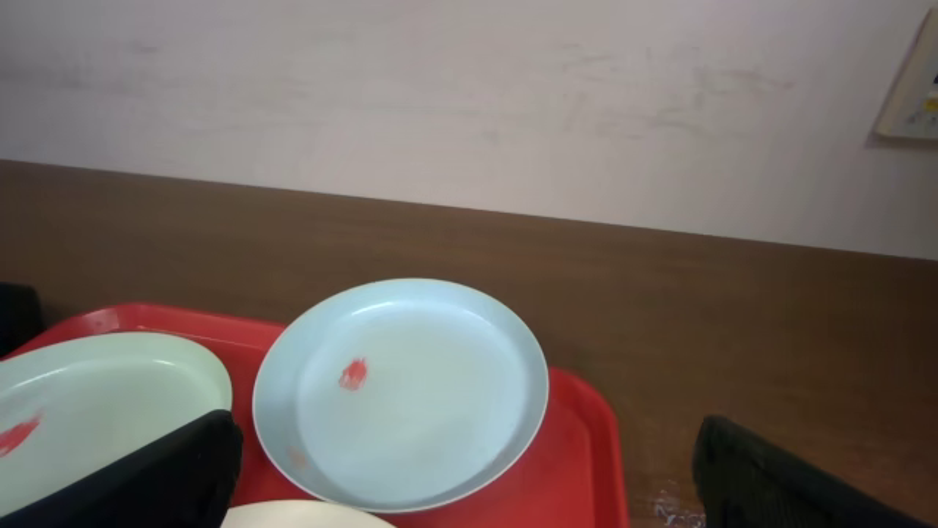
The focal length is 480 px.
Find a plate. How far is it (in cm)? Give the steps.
Position in the image: (402, 383)
Edges: (254, 396), (547, 396)
Size in pixels = 547 − 254 = 293 px
Actual size ≈ 18.5 cm
Depth = focal length × actual size ÷ size in pixels = 480 × 18.5 ÷ 293 = 30.3 cm
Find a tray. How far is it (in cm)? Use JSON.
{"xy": [559, 490], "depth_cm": 27.4}
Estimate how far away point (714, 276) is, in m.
0.51
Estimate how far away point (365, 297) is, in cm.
37.4
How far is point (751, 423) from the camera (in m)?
0.33
